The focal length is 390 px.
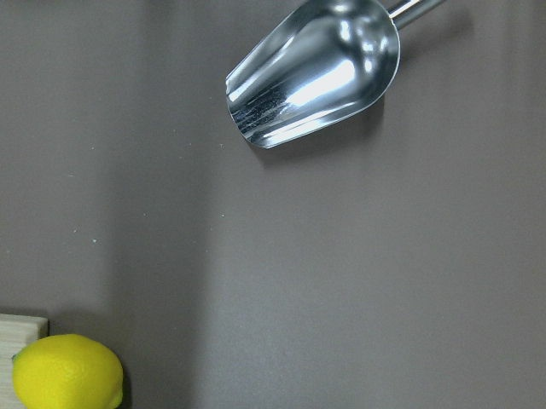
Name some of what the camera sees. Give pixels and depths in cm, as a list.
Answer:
- shiny metal scoop [316,73]: 32.4 cm

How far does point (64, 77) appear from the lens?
13.95 inches

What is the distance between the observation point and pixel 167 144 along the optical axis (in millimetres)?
355

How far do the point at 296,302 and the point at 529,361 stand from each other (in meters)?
0.219

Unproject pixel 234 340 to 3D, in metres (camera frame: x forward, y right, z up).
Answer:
(0.361, -0.036, -0.126)

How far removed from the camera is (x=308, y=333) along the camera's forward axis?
35.9 centimetres

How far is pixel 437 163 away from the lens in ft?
1.153

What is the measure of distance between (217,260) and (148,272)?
6.3 cm

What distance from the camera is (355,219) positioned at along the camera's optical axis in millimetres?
355

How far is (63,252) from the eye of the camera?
360mm

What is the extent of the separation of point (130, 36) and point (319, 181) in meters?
0.213

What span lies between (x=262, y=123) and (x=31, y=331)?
0.892ft

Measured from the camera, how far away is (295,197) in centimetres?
35.5

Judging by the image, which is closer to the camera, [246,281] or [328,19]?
[328,19]

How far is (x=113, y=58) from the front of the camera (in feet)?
1.158

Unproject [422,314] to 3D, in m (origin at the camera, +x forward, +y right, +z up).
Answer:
(0.357, 0.135, -0.101)

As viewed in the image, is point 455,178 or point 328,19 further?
point 455,178

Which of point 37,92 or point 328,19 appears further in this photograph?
point 37,92
